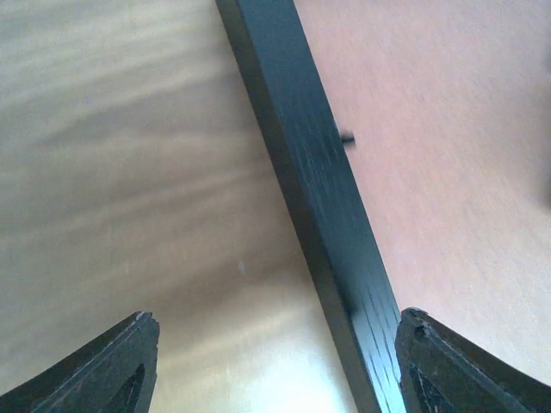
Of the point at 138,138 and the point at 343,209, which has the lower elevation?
point at 138,138
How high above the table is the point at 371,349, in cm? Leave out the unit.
2.5
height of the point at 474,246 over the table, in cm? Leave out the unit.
2.0
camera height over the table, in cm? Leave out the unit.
12.7
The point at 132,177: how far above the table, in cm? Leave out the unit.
0.0
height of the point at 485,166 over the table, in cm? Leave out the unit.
1.9
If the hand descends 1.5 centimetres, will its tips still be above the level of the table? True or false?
true
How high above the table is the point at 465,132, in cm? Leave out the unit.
1.8
